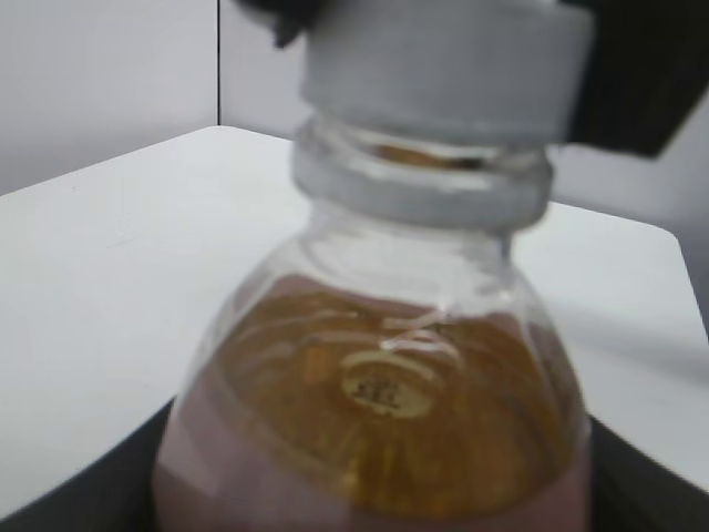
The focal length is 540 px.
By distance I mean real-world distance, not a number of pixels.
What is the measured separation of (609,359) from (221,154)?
45.4cm

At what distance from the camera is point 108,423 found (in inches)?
10.56

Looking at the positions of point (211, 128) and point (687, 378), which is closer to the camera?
point (687, 378)

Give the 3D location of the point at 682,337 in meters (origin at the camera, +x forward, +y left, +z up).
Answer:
(0.396, -0.237, -0.064)

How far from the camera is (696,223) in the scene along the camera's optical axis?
570mm

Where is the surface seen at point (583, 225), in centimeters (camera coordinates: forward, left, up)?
(55.7, -23.3, 2.3)

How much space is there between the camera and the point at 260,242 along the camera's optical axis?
1.481 ft

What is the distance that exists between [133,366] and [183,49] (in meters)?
0.475

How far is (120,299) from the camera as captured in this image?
0.359 meters

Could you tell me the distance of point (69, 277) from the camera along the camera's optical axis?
375 millimetres

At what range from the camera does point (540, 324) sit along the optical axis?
387mm

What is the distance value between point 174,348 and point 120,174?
0.285 m

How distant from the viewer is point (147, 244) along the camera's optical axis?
1.399 ft

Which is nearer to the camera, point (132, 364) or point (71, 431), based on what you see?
point (71, 431)

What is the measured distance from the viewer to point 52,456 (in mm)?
249

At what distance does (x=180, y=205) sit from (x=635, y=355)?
0.385 meters

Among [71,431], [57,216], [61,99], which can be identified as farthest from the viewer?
[61,99]
